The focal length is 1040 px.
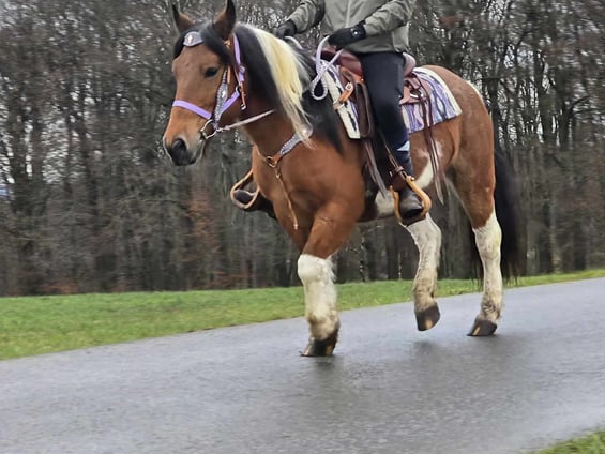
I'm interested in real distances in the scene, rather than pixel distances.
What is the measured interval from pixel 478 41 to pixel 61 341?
25.1 meters

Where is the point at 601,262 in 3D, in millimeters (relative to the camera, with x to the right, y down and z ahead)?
(9539, 1144, 33276)

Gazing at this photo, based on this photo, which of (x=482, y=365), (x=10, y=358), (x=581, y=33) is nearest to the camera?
(x=482, y=365)

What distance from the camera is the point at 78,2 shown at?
3450cm

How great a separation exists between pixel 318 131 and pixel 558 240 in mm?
28353

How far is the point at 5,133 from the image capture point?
3353cm

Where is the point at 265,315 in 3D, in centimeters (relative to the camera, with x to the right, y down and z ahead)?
(-42, 99, 1158)

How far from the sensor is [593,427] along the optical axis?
16.3ft

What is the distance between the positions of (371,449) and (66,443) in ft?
4.71

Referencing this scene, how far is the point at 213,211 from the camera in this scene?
33.7 metres

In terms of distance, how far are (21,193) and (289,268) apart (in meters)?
9.23

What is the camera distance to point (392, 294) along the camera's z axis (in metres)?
14.8

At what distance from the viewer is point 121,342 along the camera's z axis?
925 centimetres

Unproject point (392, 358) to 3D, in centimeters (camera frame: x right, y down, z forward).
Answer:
(61, 89, 704)

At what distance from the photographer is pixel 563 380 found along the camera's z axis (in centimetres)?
607

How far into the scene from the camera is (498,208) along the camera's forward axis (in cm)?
914

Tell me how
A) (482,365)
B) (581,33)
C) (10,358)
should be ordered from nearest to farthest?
1. (482,365)
2. (10,358)
3. (581,33)

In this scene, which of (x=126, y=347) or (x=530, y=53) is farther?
(x=530, y=53)

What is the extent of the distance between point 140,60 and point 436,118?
25.8 meters

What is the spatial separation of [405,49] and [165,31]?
26156 millimetres

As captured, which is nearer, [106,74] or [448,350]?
[448,350]

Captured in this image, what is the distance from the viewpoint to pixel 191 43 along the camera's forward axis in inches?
264

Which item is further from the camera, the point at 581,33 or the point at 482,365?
the point at 581,33
